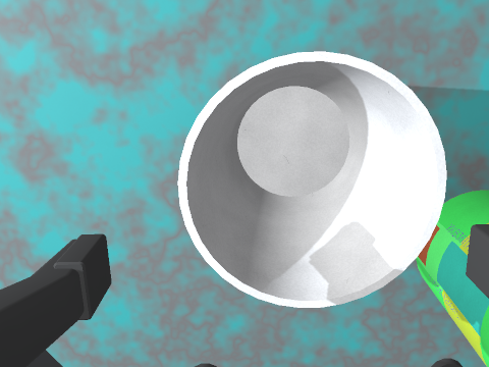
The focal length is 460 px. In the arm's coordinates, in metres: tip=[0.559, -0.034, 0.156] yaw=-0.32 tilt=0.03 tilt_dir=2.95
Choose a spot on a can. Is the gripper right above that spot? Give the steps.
Can: at (463, 297)
Going straight down, the gripper lands at: (274, 160)
Gap right in the picture ~ 0.077 m
Gap up in the picture ~ -0.047 m
Picture right, in the arm's axes = (cos(yaw), sin(yaw)) = (cos(-0.32), sin(-0.32)) = (0.949, -0.315)
Picture up, in the arm's axes = (-sin(yaw), cos(yaw)) = (0.315, 0.949)
Move = gap right * picture right + gap up * picture up = 0.077 * (0.949, -0.315) + (-0.047) * (0.315, 0.949) = (0.058, -0.069) m
Target = tip + move = (0.559, -0.034) + (0.058, -0.069) = (0.617, -0.103) m
Distance to move = sqrt(0.058**2 + (-0.069)**2) = 0.090 m
Lined up (within 0.02 m)? 0.090 >= 0.02, so no
